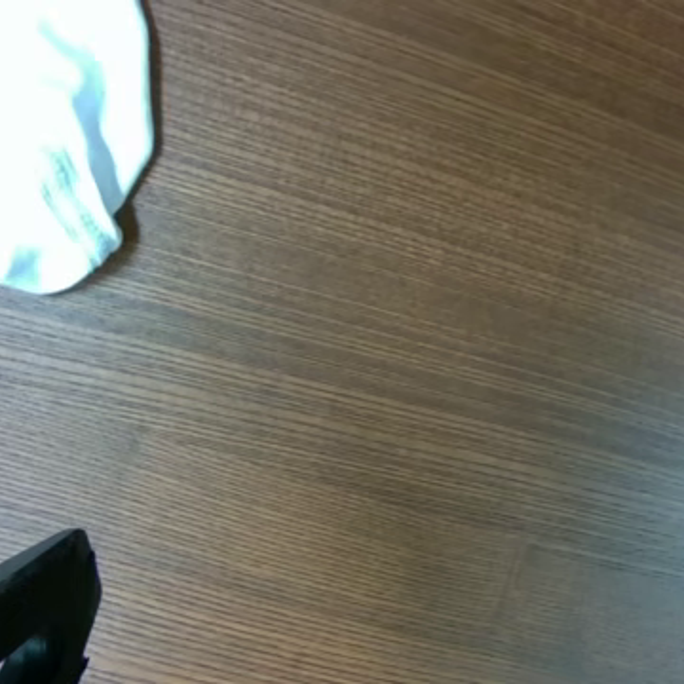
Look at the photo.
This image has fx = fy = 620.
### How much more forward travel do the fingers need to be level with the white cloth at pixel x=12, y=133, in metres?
~0.15 meters

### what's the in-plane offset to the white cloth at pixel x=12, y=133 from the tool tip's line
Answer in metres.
0.13 meters left, 0.04 meters up

